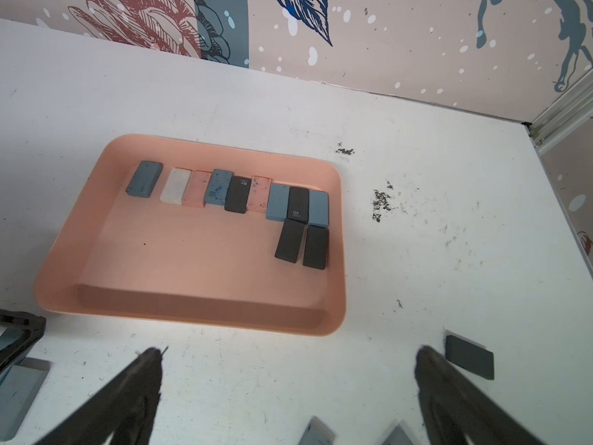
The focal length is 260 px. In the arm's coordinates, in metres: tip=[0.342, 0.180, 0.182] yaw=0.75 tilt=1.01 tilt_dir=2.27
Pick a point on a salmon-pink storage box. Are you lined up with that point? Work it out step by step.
Salmon-pink storage box: at (184, 258)
Where the gripper would land if it went straight down: (274, 373)
Gap right in the image: about -0.102 m
Gap up in the image: about 0.099 m
Image right, in the arm's axes = (cos(yaw), sin(yaw)) = (cos(0.75), sin(0.75)) = (0.732, 0.682)
Image up, in the arm's axes = (-sin(yaw), cos(yaw)) = (-0.682, 0.732)
Move = gap right * image right + gap up * image up = -0.102 * (0.732, 0.682) + 0.099 * (-0.682, 0.732) = (-0.142, 0.003) m
Target = tip + move = (0.342, 0.180) + (-0.142, 0.003) = (0.200, 0.183) m
Length of the move = sqrt((-0.142)^2 + 0.003^2) = 0.142 m
Lined up (within 0.02 m)? 0.142 >= 0.02, so no
